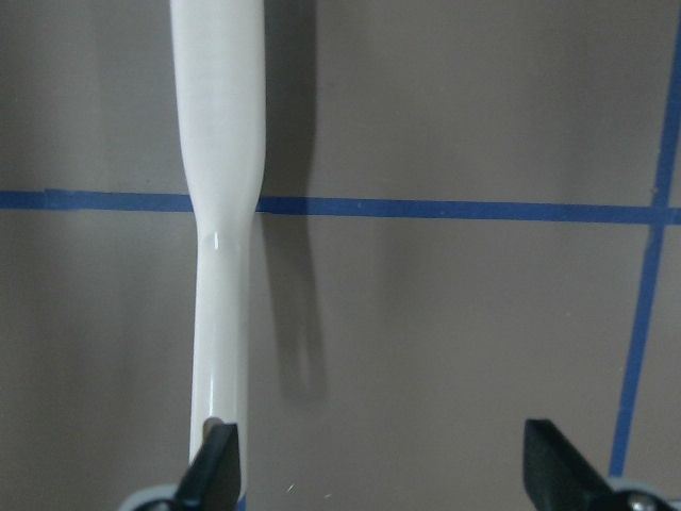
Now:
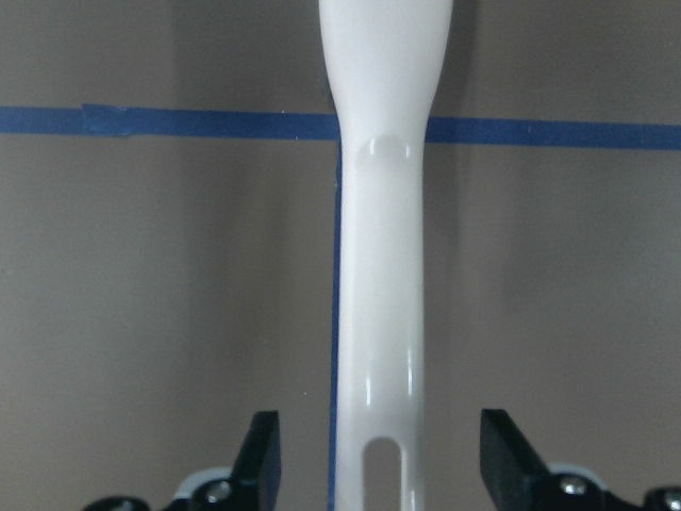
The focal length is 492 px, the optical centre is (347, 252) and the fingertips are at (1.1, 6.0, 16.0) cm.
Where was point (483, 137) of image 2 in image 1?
[327, 211]
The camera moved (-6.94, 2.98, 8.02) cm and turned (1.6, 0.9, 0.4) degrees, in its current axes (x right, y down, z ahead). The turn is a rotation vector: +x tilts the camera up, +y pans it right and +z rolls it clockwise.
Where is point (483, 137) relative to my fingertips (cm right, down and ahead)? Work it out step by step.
Match in image 1: (327, 211)
Lens distortion: small
With the camera's turn undone = (327, 211) rotated by (-1.6, -0.9, -0.4) degrees = (319, 225)
Disparity in x = 319 - 483 = -164 px
Pixels from centre = 319 - 347 = -28 px
Depth = (focal length * move right - pixels from centre * move ahead) / disparity = (492 * (-6.94) - (-28) * 8.02) / (-164) = (-3414.48 - (-224.56)) / (-164) = -3189.92 / (-164) = 19.5 cm
Right of the camera = (x - centre x) * depth / focal length = (483 - 347) * 19.5 / 492 = 5.4 cm
Down from the camera = (y - centre y) * depth / focal length = (137 - 252) * 19.5 / 492 = -4.6 cm
From the fingertips = (right, down, depth) - fingertips = (5.4, -4.6, 19.5) - (1.1, 6.0, 16.0) = (4.3, -10.6, 3.5) cm
Between the fingers? no
